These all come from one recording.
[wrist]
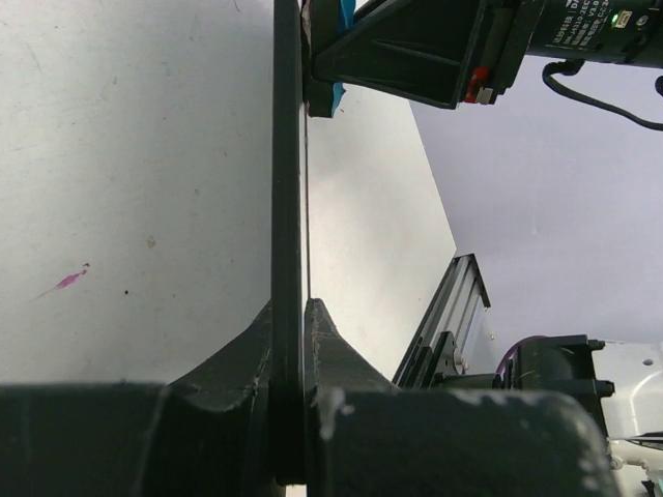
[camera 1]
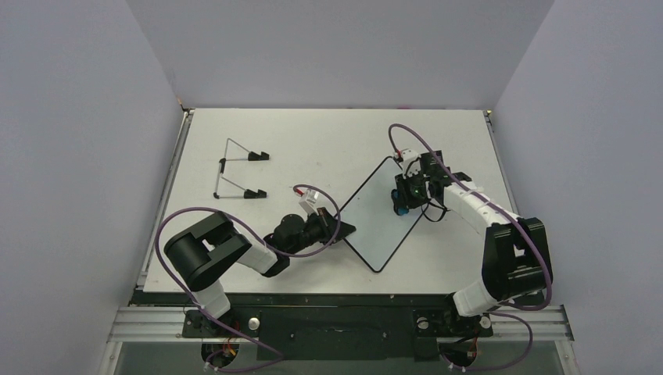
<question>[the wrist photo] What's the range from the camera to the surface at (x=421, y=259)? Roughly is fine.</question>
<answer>0.51 m</answer>
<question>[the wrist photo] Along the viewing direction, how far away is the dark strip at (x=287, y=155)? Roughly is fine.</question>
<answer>0.10 m</answer>
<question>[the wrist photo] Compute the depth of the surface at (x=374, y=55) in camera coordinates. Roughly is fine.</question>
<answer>0.24 m</answer>
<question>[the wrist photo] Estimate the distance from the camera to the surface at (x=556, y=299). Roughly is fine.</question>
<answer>0.67 m</answer>
